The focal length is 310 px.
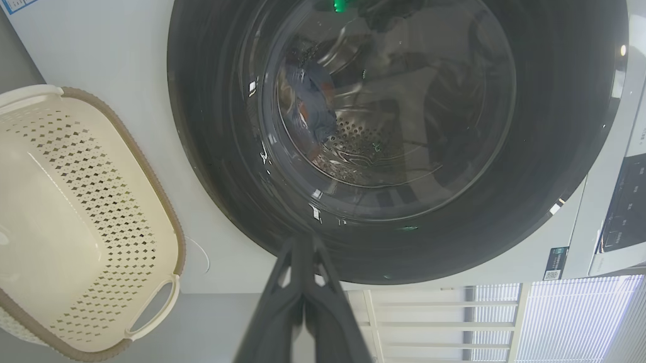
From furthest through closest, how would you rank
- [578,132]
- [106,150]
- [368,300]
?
1. [368,300]
2. [106,150]
3. [578,132]

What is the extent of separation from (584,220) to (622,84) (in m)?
0.172

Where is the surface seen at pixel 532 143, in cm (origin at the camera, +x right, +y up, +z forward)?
(21.8, 3.9, 32.5)

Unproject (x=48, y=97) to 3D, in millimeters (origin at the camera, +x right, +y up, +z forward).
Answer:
(-287, 88, 305)

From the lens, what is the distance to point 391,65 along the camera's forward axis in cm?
36.5

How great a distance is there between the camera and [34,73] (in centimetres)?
40.7

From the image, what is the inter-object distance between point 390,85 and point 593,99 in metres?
0.200

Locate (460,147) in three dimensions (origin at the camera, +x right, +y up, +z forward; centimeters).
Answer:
(16.8, 4.1, 38.3)

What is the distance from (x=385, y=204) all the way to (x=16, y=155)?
0.495 metres

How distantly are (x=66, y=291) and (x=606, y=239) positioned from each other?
0.735m

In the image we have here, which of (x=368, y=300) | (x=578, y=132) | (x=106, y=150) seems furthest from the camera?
(x=368, y=300)

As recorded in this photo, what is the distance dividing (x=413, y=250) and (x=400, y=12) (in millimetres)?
283

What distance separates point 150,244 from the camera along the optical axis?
46.2 centimetres

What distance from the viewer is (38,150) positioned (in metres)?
0.386

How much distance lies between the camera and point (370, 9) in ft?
1.083

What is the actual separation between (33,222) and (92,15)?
28.1 centimetres

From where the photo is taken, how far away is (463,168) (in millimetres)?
389

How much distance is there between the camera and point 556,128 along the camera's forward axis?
0.310 m

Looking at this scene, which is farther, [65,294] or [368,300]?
[368,300]

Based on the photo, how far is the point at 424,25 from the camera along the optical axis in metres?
0.330

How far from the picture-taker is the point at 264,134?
1.289 ft

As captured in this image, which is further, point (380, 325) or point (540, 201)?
point (380, 325)

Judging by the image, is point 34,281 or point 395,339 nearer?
point 34,281
